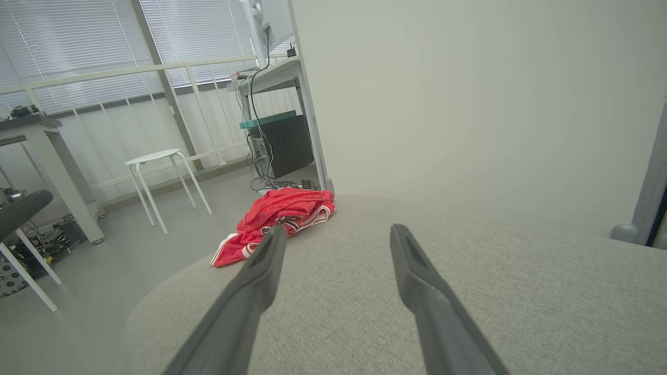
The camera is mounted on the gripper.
Question: distance camera the spot at (240, 15)
(1) 250.1 centimeters (2) 46.3 centimeters (3) 142.6 centimeters (4) 81.3 centimeters
Answer: 1

Question: Say the depth of the spot at (79, 322).
(1) 101.7 centimeters (2) 60.0 centimeters
Answer: 1

Question: Do you think the spot at (603, 141) or the spot at (129, 74) is closer to the camera?
(1) the spot at (129, 74) (2) the spot at (603, 141)
Answer: 2

